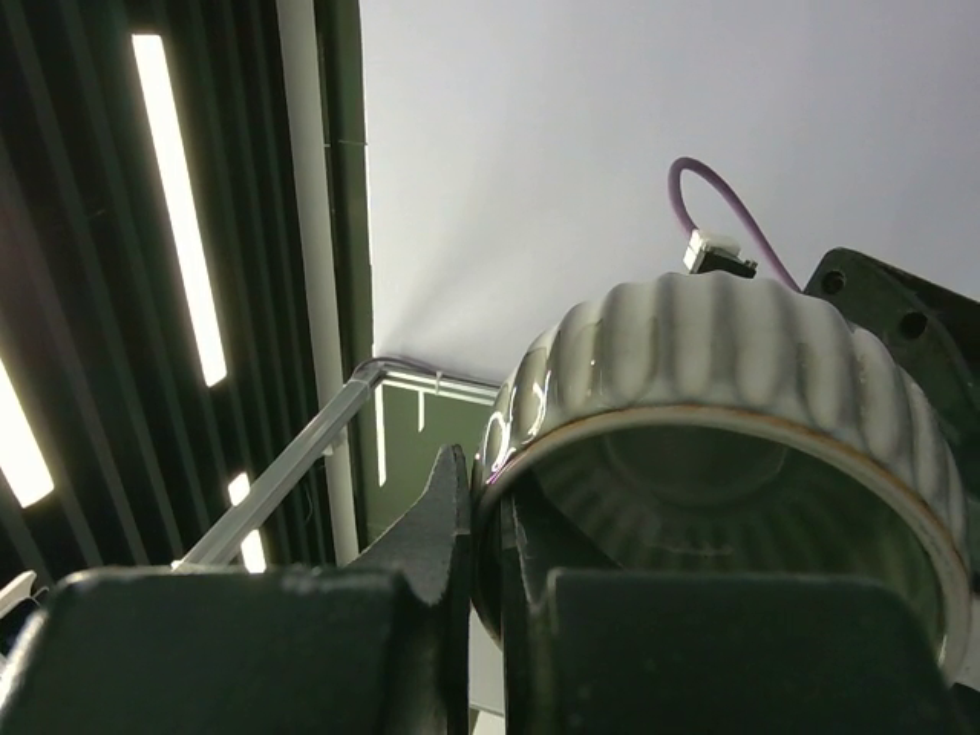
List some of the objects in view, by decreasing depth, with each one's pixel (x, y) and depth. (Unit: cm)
1. fluorescent ceiling light: [149, 49], 175.9 cm
2. fluorescent ceiling light: [23, 466], 171.4 cm
3. metal pipe: [222, 541], 61.7 cm

